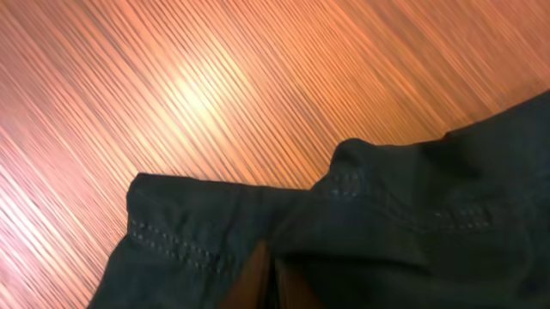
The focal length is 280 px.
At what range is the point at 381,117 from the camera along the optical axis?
0.15 metres

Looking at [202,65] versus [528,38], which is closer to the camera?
[202,65]

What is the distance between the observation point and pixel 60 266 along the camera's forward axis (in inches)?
4.76

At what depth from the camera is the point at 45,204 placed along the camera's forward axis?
0.407 feet

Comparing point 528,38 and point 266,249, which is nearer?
point 266,249

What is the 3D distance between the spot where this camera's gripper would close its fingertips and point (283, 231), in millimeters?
43

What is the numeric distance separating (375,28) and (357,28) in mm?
11

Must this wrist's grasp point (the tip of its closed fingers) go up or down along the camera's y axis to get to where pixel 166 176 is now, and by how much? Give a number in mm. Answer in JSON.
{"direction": "up", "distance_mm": 24}

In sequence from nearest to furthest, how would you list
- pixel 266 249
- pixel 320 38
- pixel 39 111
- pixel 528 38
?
pixel 266 249 < pixel 39 111 < pixel 320 38 < pixel 528 38

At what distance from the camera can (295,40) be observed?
6.08 inches

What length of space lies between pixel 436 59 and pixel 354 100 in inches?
2.39

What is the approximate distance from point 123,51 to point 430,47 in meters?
0.17

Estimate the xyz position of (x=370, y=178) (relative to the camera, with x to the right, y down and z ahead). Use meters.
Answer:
(0.050, 0.012, 0.147)

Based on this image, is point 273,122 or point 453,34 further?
point 453,34

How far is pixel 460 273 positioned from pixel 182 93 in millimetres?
180

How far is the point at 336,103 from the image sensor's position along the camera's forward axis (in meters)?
0.15

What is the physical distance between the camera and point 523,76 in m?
0.17

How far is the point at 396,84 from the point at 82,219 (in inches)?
6.89

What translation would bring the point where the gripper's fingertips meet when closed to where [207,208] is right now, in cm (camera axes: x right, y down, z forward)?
(-3.2, -0.8, 3.8)

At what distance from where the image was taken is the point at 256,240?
0.441 ft

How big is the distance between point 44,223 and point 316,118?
0.14 meters

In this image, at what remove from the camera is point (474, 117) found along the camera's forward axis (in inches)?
6.45

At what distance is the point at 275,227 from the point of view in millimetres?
137

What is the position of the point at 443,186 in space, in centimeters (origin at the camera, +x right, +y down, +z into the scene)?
(9.4, 1.8, 15.6)

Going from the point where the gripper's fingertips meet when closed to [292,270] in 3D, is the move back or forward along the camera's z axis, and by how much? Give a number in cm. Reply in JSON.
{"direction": "back", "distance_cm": 2.5}

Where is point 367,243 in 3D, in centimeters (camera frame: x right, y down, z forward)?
(4.8, 4.6, 14.5)

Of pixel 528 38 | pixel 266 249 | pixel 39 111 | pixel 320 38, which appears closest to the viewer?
pixel 266 249
